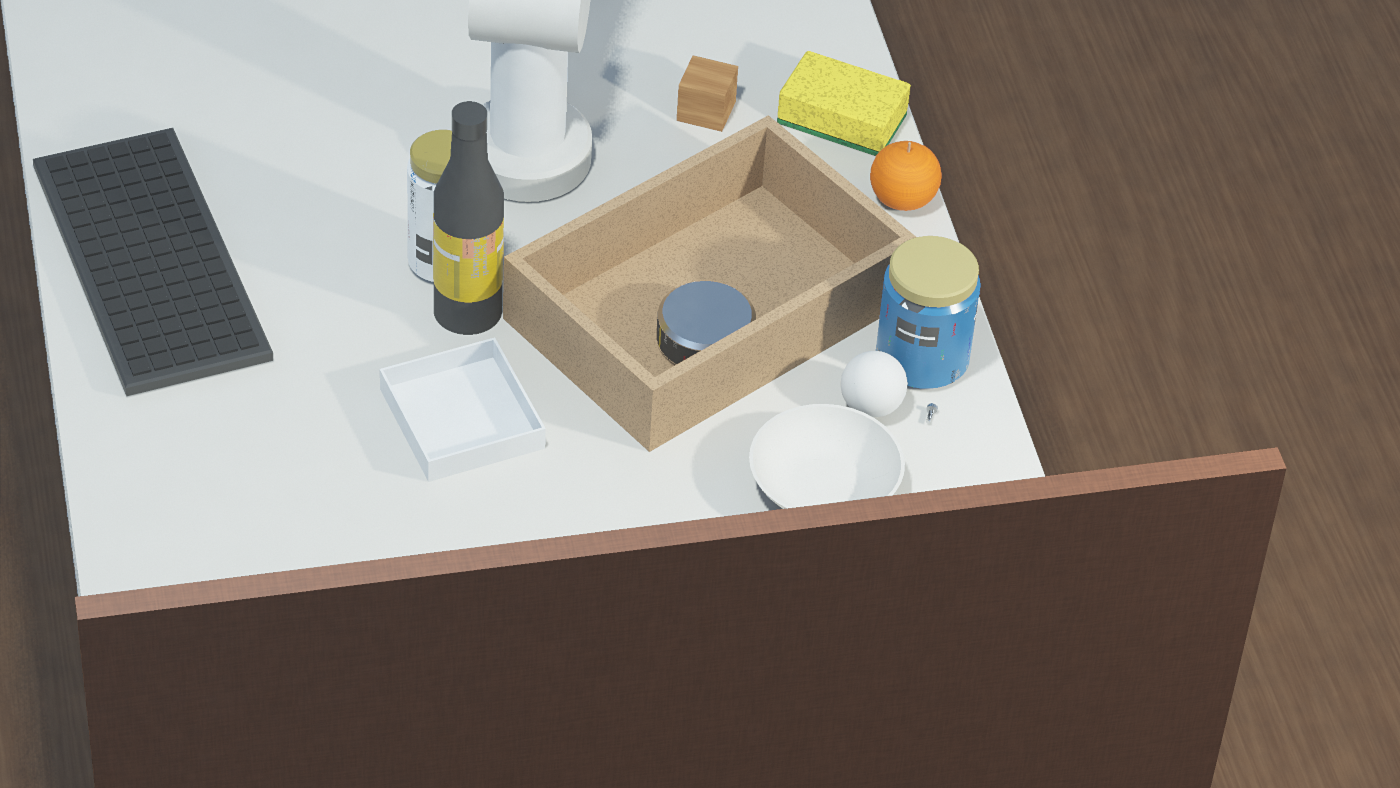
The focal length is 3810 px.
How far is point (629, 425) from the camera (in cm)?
321.9
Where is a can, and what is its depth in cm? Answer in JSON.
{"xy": [699, 317], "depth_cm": 327.4}
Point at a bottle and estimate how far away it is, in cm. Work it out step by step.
Pixel: (468, 230)
Edges: (433, 218), (503, 218)
Apparent span = 503 − 433 = 70 px
Real span ≈ 5.9 cm
Distance from the camera = focal length × real span ÷ apparent span = 3810 × 5.9 ÷ 70 = 321.1 cm
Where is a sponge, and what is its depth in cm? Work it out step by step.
Pixel: (843, 103)
Edges: (785, 84), (901, 122)
Apparent span = √((901 − 785)² + (122 − 84)²) = 122 px
Real span ≈ 11.2 cm
Distance from the camera = focal length × real span ÷ apparent span = 3810 × 11.2 ÷ 122 = 349.8 cm
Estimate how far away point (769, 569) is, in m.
2.600
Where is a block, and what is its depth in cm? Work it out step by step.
Pixel: (707, 93)
Edges: (699, 126), (714, 60)
Apparent span = √((714 − 699)² + (126 − 60)²) = 68 px
Real span ≈ 6.2 cm
Distance from the camera = focal length × real span ÷ apparent span = 3810 × 6.2 ÷ 68 = 347.4 cm
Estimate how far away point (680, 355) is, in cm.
326.5
